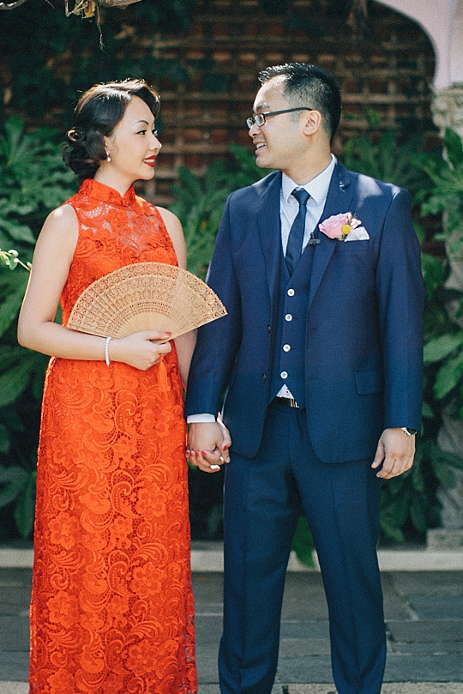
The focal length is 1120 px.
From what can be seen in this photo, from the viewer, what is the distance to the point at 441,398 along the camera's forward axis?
555cm

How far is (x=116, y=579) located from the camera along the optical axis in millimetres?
3234

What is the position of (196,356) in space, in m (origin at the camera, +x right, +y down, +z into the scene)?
(-0.10, 0.03, 3.34)

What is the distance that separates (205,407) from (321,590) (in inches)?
92.0

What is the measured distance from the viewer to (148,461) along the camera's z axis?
3.23 m

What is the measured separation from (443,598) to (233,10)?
3.36m

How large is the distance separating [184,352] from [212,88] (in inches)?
123

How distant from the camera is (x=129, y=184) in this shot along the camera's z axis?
3349 millimetres

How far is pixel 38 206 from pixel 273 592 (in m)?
2.82

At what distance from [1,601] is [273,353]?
2.58m

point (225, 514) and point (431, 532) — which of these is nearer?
point (225, 514)

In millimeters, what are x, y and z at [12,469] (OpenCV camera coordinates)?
(-1090, 608, 5566)

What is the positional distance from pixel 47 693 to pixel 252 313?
125 centimetres

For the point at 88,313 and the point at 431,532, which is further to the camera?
the point at 431,532

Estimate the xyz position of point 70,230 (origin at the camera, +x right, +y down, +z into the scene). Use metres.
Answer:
(-0.46, -0.34, 3.19)

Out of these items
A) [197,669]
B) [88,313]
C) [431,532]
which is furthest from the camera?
[431,532]

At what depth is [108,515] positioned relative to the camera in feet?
10.5

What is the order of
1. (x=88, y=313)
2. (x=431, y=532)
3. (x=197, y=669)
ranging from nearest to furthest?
(x=88, y=313)
(x=197, y=669)
(x=431, y=532)

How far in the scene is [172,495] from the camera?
10.8 feet

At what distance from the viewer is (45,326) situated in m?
3.16

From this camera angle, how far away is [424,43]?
625 centimetres

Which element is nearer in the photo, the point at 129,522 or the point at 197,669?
the point at 129,522

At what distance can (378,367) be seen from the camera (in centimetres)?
323
